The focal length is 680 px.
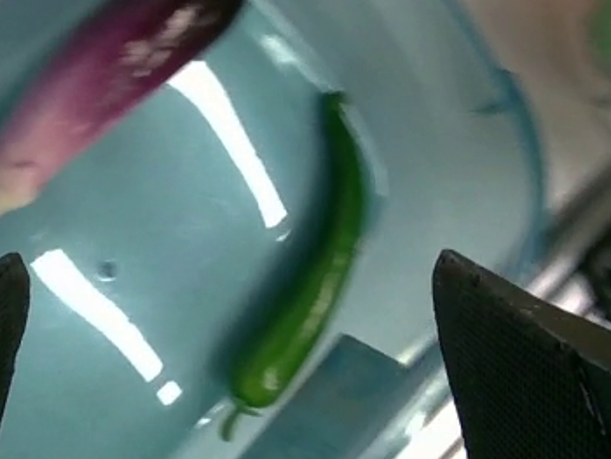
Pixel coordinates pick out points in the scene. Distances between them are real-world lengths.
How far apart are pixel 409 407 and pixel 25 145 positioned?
0.197 meters

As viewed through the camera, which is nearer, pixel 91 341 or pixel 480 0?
pixel 91 341

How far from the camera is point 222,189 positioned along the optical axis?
33.4cm

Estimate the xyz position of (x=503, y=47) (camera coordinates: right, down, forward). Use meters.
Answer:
(0.114, -0.107, 0.404)

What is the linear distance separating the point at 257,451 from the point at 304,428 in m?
0.026

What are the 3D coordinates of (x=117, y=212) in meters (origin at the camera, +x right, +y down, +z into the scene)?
(-0.088, -0.009, 0.312)

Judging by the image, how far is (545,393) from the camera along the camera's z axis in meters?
0.102

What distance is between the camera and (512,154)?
0.322 meters

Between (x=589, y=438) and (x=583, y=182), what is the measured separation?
38.9cm

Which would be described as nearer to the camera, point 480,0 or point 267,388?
point 267,388

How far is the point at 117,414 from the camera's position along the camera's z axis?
32.7cm

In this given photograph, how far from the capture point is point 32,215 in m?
0.295

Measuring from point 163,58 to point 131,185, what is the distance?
2.65 inches

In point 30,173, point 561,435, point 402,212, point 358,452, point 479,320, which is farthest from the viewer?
point 402,212

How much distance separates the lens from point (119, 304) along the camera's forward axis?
1.047 ft

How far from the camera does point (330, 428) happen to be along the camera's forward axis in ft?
1.043

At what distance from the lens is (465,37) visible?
0.299m

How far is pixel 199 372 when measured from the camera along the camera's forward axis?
0.343 metres

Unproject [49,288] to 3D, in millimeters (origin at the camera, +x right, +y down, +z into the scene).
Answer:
(-117, 27, 303)

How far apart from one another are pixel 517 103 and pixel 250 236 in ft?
0.458

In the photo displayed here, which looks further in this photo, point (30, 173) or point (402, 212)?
point (402, 212)

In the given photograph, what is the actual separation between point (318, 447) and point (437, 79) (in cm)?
20.7

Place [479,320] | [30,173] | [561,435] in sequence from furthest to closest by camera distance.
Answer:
1. [30,173]
2. [479,320]
3. [561,435]
